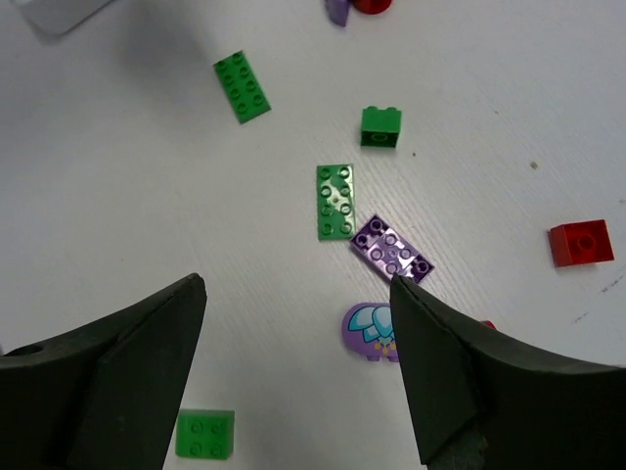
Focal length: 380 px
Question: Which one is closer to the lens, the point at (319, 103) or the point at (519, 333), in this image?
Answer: The point at (519, 333)

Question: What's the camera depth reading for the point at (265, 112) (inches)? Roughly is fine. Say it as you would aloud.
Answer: Fourteen inches

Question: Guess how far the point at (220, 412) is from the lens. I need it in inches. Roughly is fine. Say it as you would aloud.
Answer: Twelve inches

